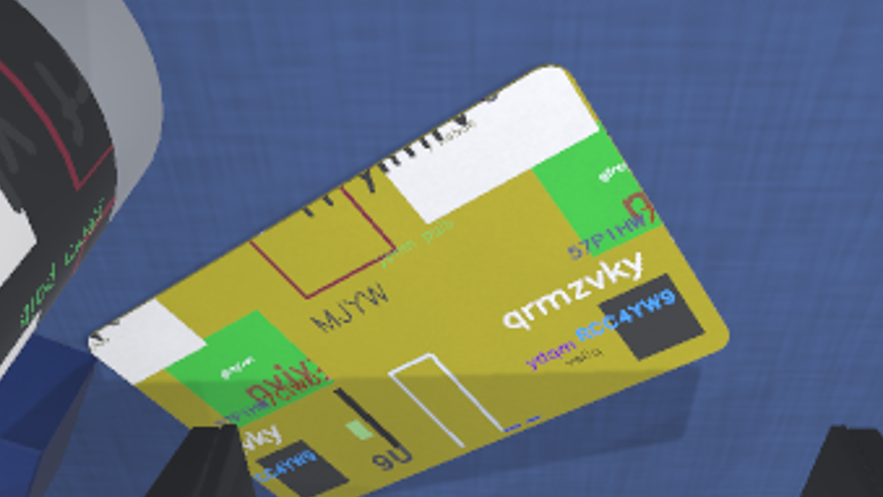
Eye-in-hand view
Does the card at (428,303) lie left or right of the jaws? left
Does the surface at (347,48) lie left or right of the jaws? left
